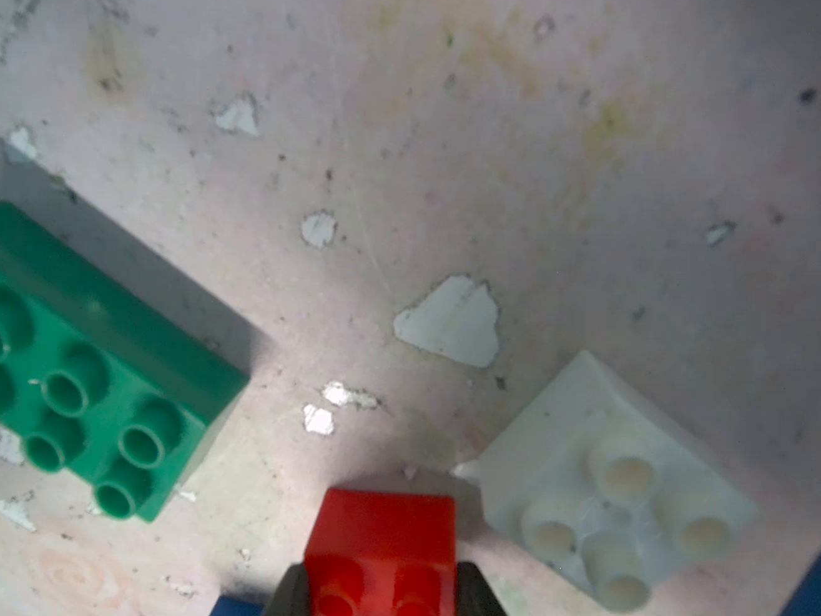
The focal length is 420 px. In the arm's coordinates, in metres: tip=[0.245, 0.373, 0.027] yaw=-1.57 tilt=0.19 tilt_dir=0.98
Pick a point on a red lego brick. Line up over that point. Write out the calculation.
Red lego brick: at (381, 540)
Going straight down, the gripper lands at: (371, 577)
Offset right in the image ≈ 0.002 m
Offset up in the image ≈ 0.010 m
Image right, in the arm's axes = (cos(yaw), sin(yaw)) = (cos(-1.57), sin(-1.57)) = (0.001, -1.000)
Image up, in the arm's axes = (-sin(yaw), cos(yaw)) = (1.000, 0.001)
Move = offset right · image right + offset up · image up = 0.002 · (0.001, -1.000) + 0.010 · (1.000, 0.001) = (0.010, -0.002) m
Target = tip + move = (0.245, 0.373) + (0.010, -0.002) = (0.255, 0.371) m
Length of the move = √(0.010² + (-0.002)²) = 0.010 m
Lined up already (within 0.02 m)? 0.010 < 0.02, so yes
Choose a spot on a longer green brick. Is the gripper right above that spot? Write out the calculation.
Longer green brick: at (52, 355)
Going straight down, the gripper lands at: (371, 577)
Offset right in the image ≈ -0.061 m
Offset up in the image ≈ 0.049 m
Image right, in the arm's axes = (cos(yaw), sin(yaw)) = (cos(-1.57), sin(-1.57)) = (0.001, -1.000)
Image up, in the arm's axes = (-sin(yaw), cos(yaw)) = (1.000, 0.001)
Move = offset right · image right + offset up · image up = -0.061 · (0.001, -1.000) + 0.049 · (1.000, 0.001) = (0.049, 0.061) m
Target = tip + move = (0.245, 0.373) + (0.049, 0.061) = (0.294, 0.434) m
Length of the move = √(0.049² + 0.061²) = 0.078 m
Lined up (within 0.02 m)? 0.078 ≥ 0.02, so no
